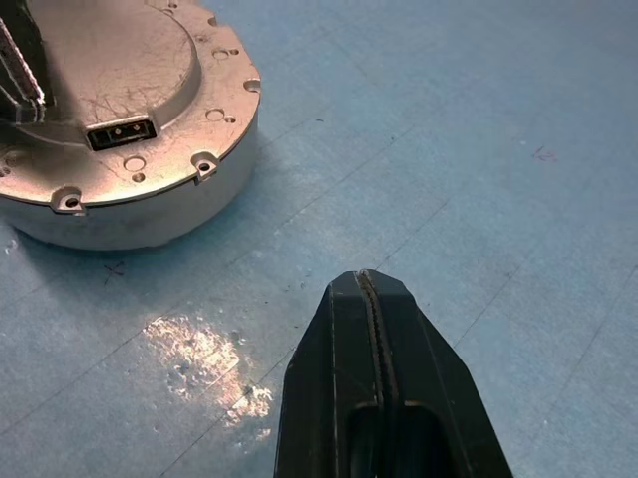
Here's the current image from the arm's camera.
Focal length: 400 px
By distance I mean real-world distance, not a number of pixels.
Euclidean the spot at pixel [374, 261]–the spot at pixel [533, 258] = 7.6 cm.
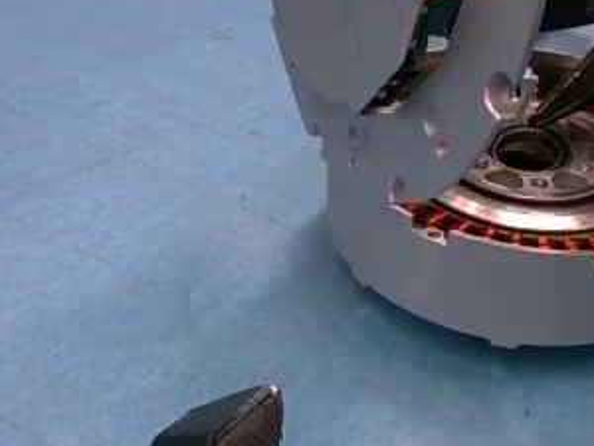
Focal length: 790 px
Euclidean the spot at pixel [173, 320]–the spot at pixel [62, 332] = 2.2 cm.
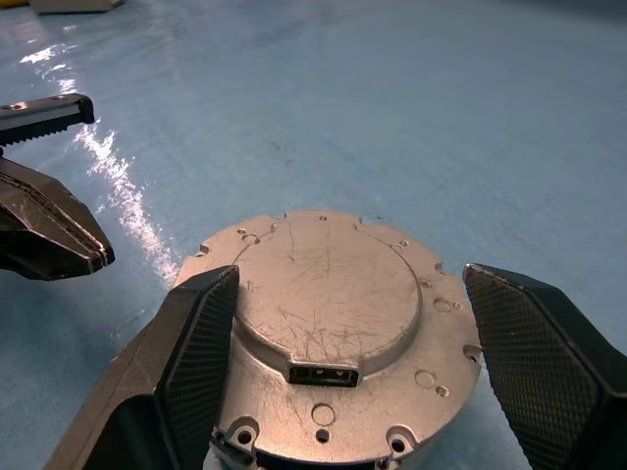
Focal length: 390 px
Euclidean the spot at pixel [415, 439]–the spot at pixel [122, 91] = 37.3 cm.
